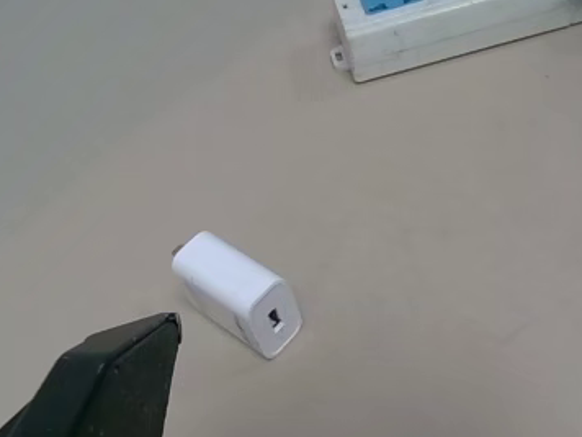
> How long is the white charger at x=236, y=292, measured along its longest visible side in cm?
5.9 cm
